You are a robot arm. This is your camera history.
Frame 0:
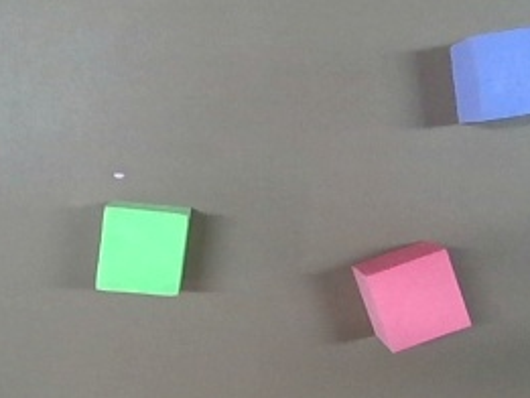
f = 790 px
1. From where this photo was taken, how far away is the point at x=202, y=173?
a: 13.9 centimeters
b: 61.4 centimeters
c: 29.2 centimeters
b
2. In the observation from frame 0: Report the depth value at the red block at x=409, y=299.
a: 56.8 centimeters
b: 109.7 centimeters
a
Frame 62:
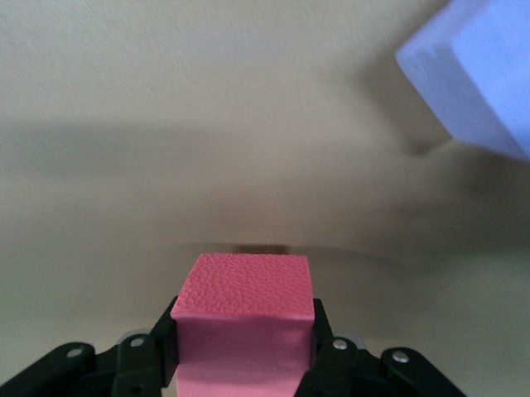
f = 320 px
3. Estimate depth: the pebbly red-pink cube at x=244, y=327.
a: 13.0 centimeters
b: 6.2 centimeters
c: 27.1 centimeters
a
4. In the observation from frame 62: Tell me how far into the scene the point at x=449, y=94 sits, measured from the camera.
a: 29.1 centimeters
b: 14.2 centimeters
b
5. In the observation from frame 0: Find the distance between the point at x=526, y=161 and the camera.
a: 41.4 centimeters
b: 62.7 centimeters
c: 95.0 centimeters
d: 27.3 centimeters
b
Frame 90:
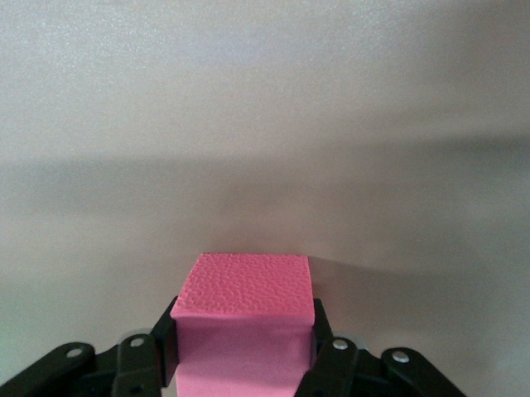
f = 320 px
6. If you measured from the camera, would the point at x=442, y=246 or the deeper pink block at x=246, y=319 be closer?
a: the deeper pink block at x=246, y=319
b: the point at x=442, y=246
a
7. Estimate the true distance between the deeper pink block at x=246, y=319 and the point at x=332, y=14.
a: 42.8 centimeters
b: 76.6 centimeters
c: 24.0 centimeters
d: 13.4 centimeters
d
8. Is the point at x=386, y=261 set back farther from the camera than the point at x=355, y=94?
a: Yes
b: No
a
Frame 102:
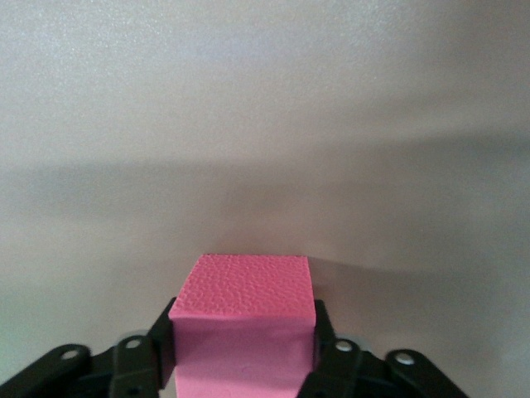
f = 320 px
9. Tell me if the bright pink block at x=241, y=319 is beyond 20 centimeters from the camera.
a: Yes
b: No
b
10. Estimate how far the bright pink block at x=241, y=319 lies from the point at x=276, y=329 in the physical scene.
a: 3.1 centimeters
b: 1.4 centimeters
b
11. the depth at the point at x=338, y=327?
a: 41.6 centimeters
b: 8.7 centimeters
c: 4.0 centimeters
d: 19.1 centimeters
d
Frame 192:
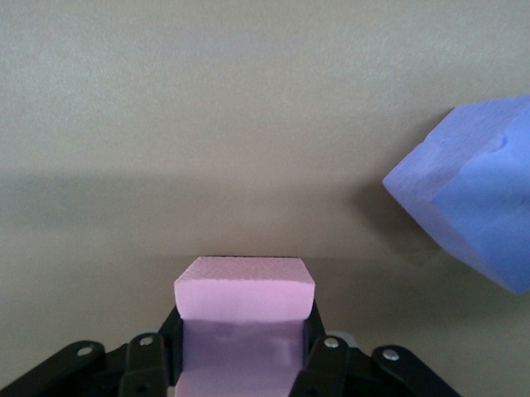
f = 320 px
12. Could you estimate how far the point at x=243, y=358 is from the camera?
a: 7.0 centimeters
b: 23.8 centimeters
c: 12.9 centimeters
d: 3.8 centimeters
c
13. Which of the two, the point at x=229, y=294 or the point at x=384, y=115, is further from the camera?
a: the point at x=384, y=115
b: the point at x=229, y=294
a
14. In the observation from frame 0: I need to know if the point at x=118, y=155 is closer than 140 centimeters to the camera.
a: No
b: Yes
b
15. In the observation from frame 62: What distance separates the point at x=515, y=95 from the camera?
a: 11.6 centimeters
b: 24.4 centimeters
a
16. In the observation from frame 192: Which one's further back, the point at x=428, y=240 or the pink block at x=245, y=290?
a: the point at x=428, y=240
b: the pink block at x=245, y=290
a
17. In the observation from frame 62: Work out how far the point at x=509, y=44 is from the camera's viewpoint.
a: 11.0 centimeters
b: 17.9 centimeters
a
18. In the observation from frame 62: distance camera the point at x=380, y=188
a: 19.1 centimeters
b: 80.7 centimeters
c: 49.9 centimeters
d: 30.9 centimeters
a
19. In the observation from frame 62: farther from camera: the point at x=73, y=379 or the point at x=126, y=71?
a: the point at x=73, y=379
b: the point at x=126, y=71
b
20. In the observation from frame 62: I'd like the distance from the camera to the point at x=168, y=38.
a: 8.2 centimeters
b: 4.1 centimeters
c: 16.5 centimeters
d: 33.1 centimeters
c
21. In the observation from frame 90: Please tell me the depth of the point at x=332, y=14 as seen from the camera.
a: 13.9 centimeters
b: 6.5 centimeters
a
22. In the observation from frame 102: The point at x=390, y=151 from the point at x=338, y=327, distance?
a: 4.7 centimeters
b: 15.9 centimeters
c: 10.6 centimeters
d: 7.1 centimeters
c
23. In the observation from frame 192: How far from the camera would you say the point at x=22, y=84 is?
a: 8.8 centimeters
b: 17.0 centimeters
b
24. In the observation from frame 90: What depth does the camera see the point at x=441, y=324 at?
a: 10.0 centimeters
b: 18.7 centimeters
b
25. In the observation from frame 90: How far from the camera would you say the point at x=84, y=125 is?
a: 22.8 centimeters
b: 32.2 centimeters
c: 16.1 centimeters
c
